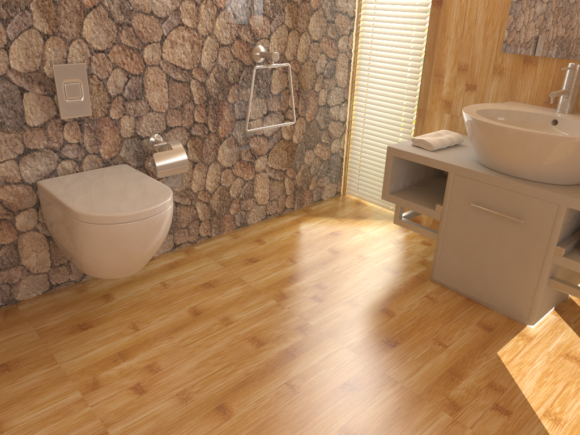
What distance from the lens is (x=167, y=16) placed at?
2.08 meters

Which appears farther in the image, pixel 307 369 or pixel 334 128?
pixel 334 128

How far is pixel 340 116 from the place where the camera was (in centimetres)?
301

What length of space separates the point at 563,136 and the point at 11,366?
6.81ft

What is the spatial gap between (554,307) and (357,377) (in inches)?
40.0

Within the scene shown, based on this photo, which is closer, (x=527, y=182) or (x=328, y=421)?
(x=328, y=421)

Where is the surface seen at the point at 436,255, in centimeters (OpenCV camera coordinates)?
(67, 17, 228)

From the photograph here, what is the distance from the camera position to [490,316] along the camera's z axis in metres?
2.09

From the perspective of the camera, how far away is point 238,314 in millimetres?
2050

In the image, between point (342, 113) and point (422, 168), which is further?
point (342, 113)

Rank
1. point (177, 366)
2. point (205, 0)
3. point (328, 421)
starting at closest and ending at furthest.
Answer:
point (328, 421) < point (177, 366) < point (205, 0)

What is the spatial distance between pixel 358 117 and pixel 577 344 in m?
1.73

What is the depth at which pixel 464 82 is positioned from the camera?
8.19ft

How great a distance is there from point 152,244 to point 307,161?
1335 mm

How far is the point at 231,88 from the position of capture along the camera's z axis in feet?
7.91

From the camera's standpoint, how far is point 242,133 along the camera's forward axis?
2.54 meters

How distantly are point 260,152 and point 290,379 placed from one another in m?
1.32

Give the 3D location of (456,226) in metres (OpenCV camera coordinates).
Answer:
(0.72, 0.04, 2.17)

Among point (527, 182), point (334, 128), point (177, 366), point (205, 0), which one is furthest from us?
point (334, 128)

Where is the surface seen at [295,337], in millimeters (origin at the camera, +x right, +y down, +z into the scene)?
(23, 460, 1921)

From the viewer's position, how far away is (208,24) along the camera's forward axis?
2.22 metres

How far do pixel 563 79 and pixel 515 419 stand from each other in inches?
56.7

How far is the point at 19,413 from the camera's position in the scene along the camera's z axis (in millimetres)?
1539
